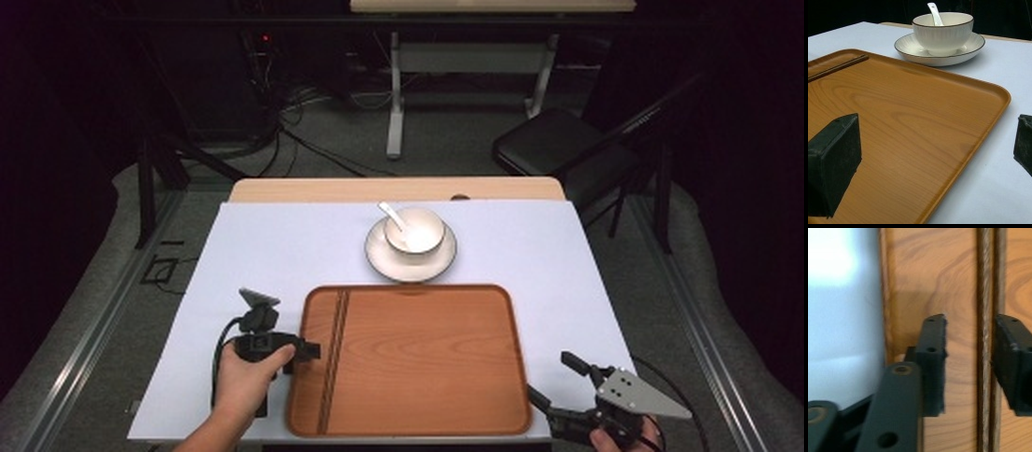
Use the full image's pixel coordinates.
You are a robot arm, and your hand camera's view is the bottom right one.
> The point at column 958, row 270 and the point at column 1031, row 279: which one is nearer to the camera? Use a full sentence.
Of the point at column 1031, row 279 and the point at column 958, row 270, the one nearer the lens is the point at column 958, row 270.
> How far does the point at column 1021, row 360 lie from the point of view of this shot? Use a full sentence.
Seen from the camera, the point at column 1021, row 360 lies at a depth of 76 millimeters.
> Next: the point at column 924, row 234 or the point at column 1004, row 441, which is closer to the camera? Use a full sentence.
Looking at the point at column 924, row 234 and the point at column 1004, row 441, the camera sits closer to the point at column 924, row 234.
